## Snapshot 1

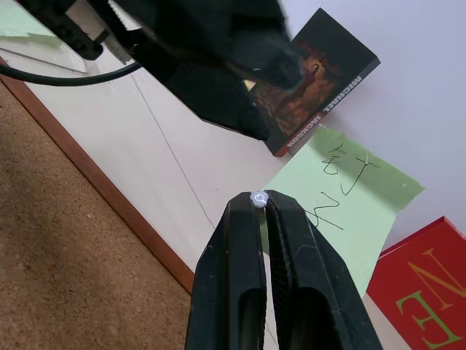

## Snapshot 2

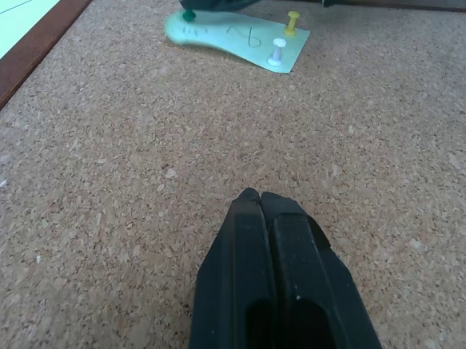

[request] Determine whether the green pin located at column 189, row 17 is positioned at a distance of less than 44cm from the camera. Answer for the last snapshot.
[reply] yes
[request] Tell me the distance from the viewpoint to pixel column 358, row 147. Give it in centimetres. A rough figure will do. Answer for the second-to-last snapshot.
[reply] It's roughly 14cm from the lens.
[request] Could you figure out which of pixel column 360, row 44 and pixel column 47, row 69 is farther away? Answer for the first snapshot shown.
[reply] The farther one is pixel column 360, row 44.
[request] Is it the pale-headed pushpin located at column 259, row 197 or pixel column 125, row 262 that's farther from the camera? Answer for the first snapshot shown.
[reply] Pixel column 125, row 262 is further away.
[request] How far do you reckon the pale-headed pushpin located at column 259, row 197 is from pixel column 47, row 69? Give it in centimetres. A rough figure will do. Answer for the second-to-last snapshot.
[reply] Approximately 35cm.
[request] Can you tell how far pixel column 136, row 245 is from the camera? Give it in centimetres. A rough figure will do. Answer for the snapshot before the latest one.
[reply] I'd estimate 23cm.
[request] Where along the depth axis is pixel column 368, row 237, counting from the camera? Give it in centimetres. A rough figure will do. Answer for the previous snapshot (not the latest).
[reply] Maybe 12cm.
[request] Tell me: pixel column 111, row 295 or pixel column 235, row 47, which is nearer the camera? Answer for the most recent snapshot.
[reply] Pixel column 111, row 295, by the look of it.
